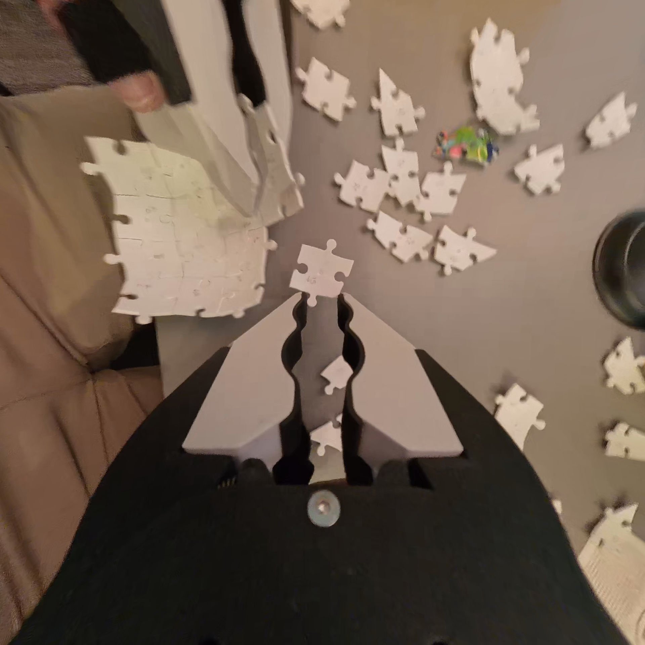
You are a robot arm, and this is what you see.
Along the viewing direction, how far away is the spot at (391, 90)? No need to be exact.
Roughly 18 centimetres from the viewpoint.
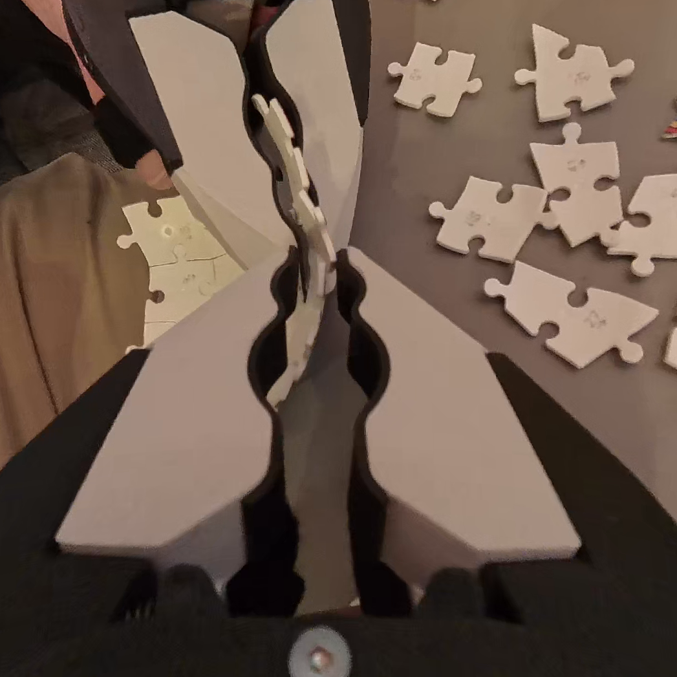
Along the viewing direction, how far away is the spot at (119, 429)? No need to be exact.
Roughly 8 centimetres from the viewpoint.
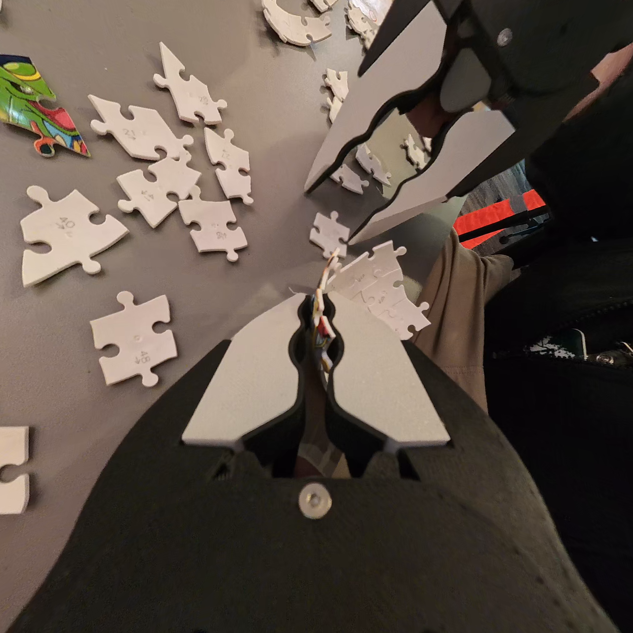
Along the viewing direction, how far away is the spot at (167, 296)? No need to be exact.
Roughly 12 centimetres from the viewpoint.
